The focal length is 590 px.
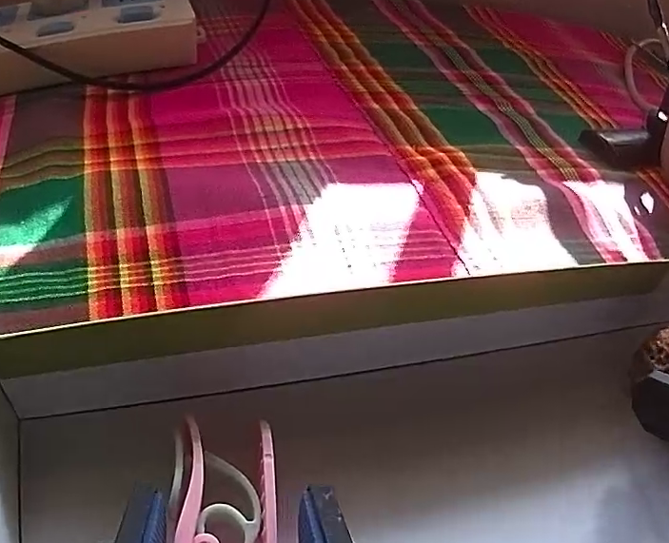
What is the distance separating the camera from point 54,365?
122mm

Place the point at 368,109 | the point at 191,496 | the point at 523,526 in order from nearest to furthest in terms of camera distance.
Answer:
the point at 191,496 < the point at 523,526 < the point at 368,109

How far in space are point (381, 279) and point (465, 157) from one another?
9.2 centimetres

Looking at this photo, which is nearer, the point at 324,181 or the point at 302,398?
the point at 302,398

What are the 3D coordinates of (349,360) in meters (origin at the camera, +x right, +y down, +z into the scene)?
(0.004, 0.023, 0.154)

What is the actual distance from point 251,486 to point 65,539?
4.7 centimetres

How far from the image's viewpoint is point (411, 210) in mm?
219

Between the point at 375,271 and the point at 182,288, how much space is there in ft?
0.207

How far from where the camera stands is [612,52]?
425mm

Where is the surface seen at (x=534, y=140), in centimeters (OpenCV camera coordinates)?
(10.3, -6.8, 28.4)

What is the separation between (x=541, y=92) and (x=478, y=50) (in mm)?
53

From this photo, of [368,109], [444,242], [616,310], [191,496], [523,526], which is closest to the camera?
[191,496]

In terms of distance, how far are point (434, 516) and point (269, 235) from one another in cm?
10.6

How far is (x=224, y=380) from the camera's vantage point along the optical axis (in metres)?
0.144

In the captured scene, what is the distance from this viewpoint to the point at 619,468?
154 millimetres

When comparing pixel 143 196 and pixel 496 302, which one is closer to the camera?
pixel 496 302

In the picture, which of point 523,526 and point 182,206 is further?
point 182,206

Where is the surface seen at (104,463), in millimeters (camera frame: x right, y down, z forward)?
(-56, 47, 130)

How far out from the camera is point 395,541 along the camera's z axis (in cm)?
13.0

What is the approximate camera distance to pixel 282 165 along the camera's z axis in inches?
9.01

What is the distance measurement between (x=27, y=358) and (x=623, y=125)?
0.345 m

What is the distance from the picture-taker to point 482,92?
311mm

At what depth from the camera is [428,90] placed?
0.299 metres
